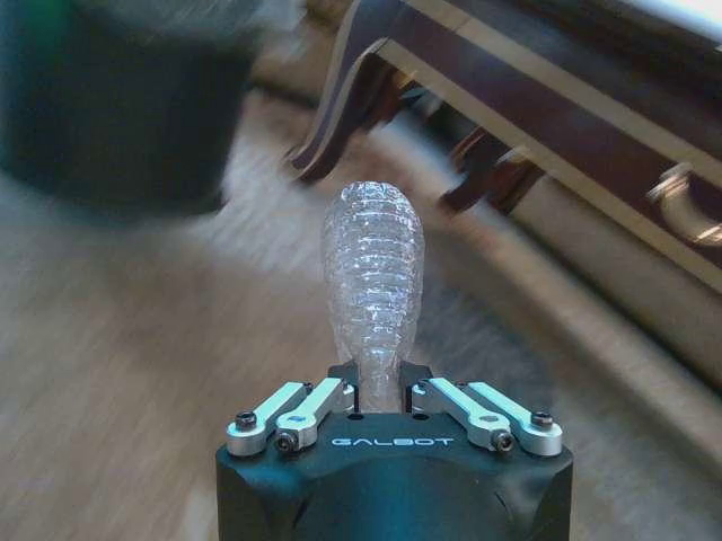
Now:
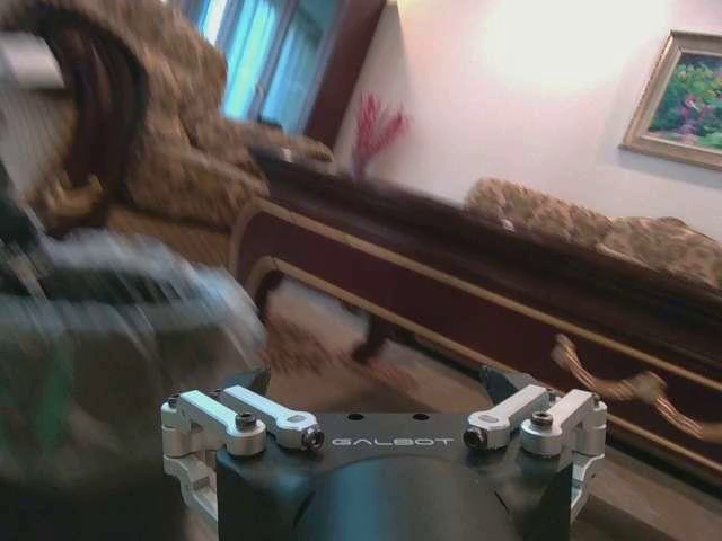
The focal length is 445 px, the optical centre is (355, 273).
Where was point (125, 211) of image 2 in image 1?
out of view
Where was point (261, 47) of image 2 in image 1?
out of view
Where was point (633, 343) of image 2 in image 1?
out of view
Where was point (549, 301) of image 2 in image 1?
[674, 120]
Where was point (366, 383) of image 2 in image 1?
[444, 227]
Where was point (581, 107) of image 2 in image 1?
out of view
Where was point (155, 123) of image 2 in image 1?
out of view
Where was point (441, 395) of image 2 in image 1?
[519, 264]
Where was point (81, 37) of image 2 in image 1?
out of view
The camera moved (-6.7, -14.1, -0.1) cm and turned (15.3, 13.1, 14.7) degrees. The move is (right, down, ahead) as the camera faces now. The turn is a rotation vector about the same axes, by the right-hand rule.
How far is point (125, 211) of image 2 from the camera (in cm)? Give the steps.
In image 1: out of view, so can't triangulate
Depth by eye ≈ 112.6 cm
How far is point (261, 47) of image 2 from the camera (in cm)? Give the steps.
In image 1: out of view, so can't triangulate
Depth by eye ≈ 325.6 cm
